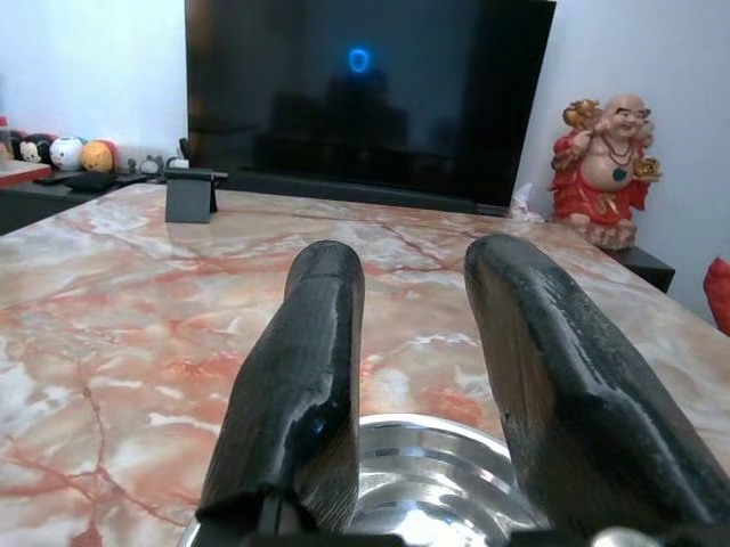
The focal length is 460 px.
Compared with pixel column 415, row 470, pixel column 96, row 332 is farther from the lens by 15.3 cm.
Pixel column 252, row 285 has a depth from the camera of 51.1 cm.
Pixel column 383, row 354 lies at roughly 40.2 cm from the camera.
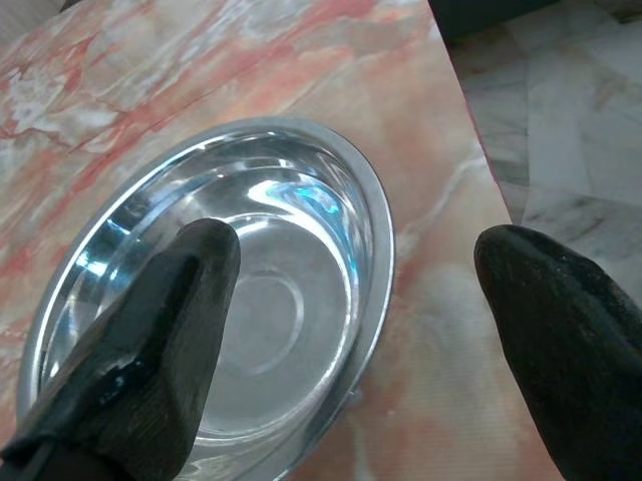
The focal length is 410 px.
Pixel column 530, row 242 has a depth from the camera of 8.1 cm.
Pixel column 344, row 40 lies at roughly 25.8 cm from the camera.
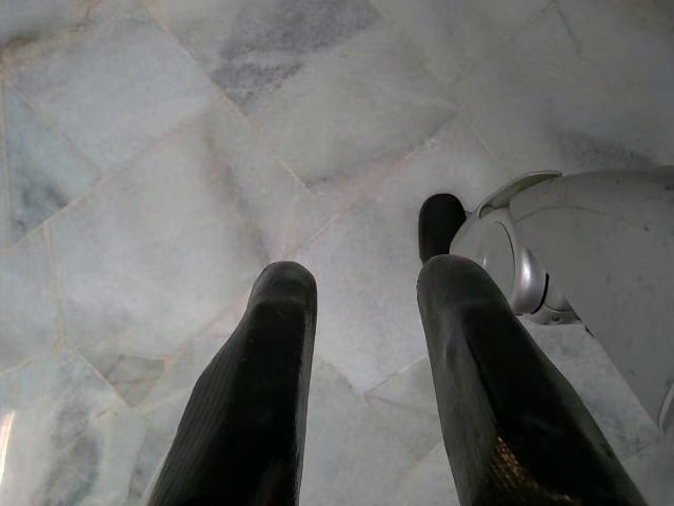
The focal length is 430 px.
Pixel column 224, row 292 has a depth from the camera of 66.7 cm.
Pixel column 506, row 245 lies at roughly 29.0 cm from the camera.
